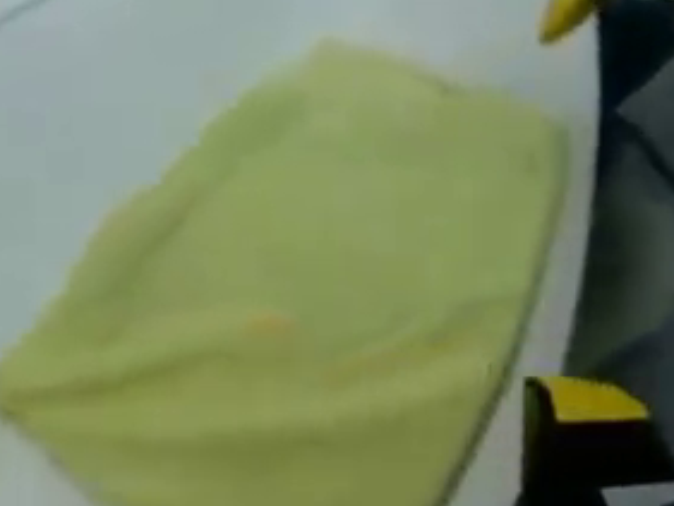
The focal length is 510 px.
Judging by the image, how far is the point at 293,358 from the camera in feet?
0.805

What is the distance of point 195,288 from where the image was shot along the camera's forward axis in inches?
10.24

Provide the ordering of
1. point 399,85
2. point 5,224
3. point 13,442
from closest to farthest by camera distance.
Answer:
point 13,442 < point 5,224 < point 399,85

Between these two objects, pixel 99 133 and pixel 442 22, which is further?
pixel 442 22

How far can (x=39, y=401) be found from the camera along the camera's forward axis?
8.27 inches

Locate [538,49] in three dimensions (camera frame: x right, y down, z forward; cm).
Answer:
(20.3, -18.3, 43.7)

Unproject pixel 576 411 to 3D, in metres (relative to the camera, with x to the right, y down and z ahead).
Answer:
(0.051, 0.034, 0.094)

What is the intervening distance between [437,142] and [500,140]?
0.049 m

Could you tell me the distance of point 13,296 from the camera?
245 millimetres

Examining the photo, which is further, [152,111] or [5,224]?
[152,111]

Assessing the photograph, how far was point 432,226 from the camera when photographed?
0.981ft

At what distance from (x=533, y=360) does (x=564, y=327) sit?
0.032m

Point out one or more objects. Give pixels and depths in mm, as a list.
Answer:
- folded yellow garment [308,317]: 259 mm

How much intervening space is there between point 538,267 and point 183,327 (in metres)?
0.208

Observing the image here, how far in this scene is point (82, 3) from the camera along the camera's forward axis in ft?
1.400

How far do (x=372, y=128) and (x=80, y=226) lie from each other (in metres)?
0.202

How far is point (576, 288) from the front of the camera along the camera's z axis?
0.292m

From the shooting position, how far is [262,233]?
284 millimetres
